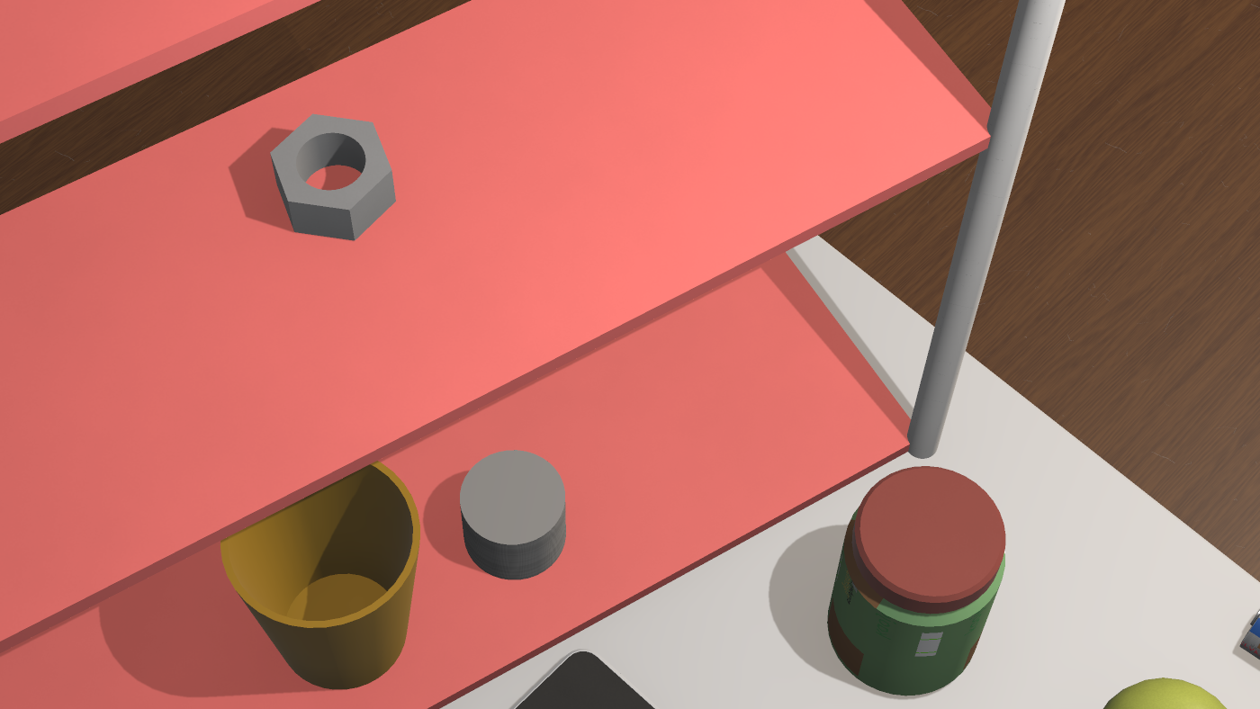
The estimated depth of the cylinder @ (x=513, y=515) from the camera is thirty-nine inches.
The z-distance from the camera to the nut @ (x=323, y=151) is thirty-three inches.
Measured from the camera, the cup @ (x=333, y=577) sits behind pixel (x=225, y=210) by eight inches.
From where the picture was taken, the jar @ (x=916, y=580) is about thirty-six inches away.
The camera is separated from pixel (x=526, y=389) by forty-two inches.
